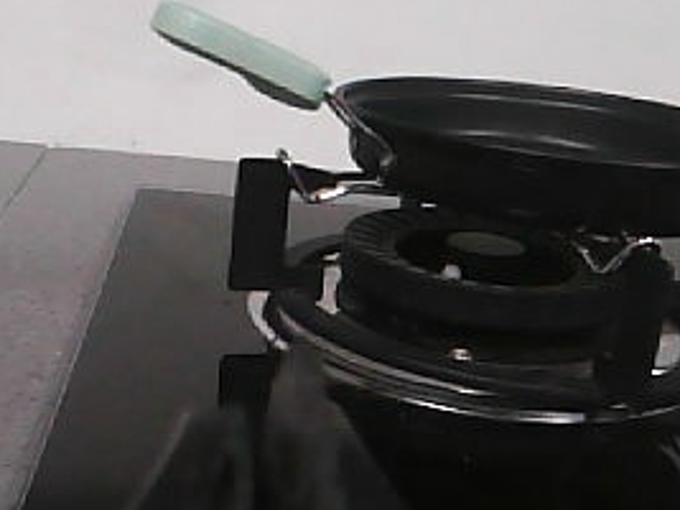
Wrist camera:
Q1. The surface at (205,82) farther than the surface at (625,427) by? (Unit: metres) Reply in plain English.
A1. The surface at (205,82) is 0.311 m farther back.

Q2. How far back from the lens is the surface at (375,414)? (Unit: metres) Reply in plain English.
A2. Its depth is about 0.404 m.

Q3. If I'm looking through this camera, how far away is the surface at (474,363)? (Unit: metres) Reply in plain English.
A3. 0.424 m, roughly.

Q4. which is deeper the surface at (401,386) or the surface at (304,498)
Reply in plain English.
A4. The surface at (401,386) sits farther back.

